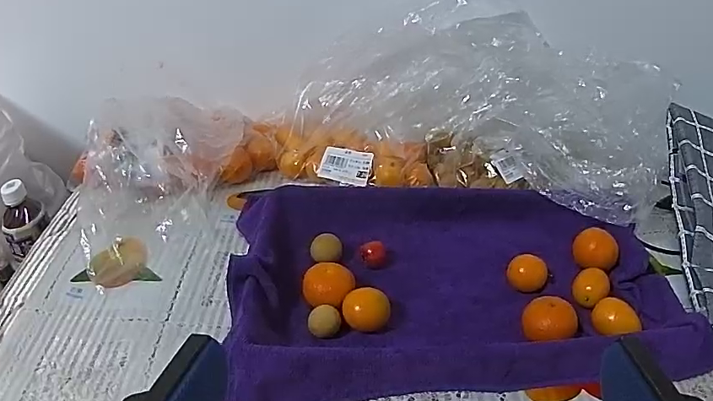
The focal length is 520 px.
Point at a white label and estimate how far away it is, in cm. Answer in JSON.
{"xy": [349, 168], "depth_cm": 55.2}
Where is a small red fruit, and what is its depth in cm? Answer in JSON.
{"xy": [373, 252], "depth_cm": 43.5}
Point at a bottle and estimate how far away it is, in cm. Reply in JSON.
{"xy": [22, 225], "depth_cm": 45.6}
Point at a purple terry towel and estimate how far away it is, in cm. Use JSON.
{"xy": [462, 313], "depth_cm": 40.0}
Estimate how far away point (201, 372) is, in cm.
9.5
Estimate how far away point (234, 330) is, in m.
0.325
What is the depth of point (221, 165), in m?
0.519
